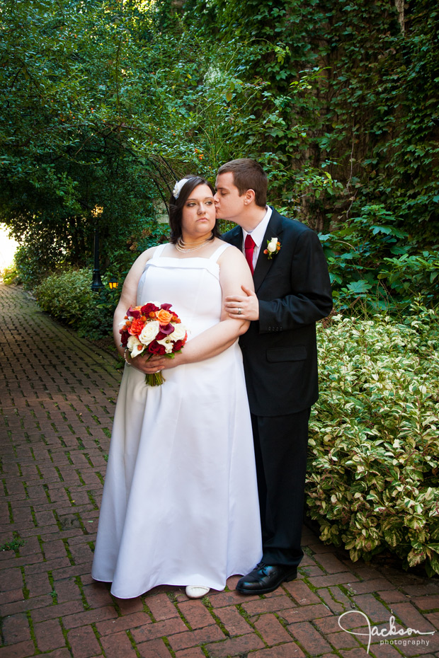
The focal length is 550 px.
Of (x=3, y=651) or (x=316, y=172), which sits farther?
(x=316, y=172)

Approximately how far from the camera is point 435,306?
5.68 m

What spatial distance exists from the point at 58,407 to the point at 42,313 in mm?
8393

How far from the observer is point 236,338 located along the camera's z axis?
9.03 ft

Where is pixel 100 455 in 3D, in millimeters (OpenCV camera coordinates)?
(-1016, 1083, 4750)

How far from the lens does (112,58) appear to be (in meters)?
7.68

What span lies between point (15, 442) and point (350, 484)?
10.4ft

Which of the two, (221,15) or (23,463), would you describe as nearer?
(23,463)

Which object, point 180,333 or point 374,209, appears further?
point 374,209

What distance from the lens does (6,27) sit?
565 cm

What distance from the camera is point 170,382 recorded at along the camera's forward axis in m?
2.73

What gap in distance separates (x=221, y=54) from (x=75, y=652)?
8208mm

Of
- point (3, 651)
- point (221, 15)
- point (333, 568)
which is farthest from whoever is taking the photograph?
point (221, 15)

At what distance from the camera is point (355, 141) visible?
764cm

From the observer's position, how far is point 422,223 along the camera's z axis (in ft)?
21.9

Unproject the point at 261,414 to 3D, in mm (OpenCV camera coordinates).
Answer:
(216, 441, 2846)

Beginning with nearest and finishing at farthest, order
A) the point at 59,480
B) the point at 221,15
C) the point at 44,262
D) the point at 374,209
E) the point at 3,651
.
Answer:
the point at 3,651 < the point at 59,480 < the point at 374,209 < the point at 221,15 < the point at 44,262

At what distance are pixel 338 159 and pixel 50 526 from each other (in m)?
6.14

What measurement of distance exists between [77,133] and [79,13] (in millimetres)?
2813

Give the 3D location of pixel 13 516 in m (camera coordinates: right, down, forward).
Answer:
(-1.37, 1.24, 3.67)

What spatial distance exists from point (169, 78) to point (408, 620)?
8.20 metres

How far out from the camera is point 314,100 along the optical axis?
303 inches

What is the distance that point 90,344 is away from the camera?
32.8ft
